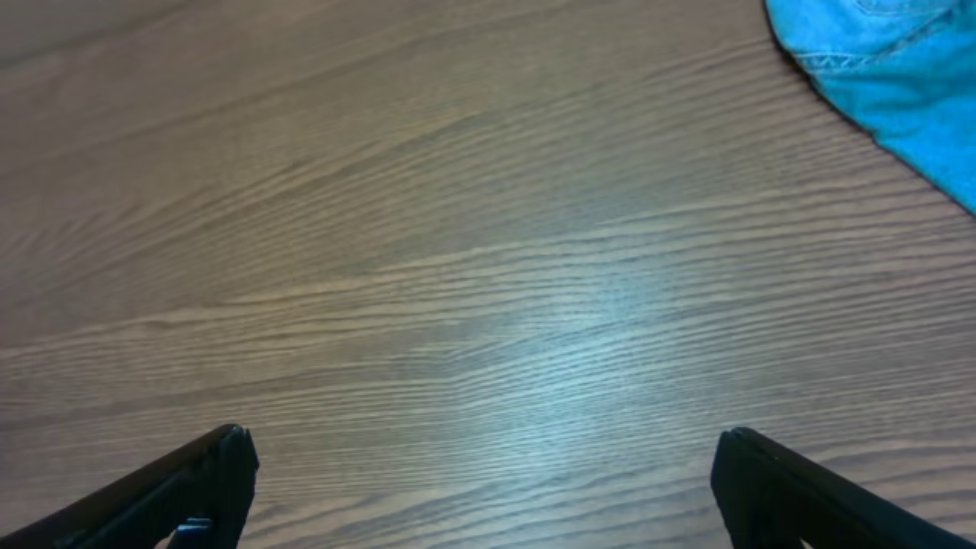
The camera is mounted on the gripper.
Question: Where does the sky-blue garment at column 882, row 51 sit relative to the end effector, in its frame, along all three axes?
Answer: Estimate: 25 centimeters to the right, 7 centimeters up and 26 centimeters forward.

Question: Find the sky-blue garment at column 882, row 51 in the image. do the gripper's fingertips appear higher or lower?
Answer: The gripper's fingertips are lower in the image.

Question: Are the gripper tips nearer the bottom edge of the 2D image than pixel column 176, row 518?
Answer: No.

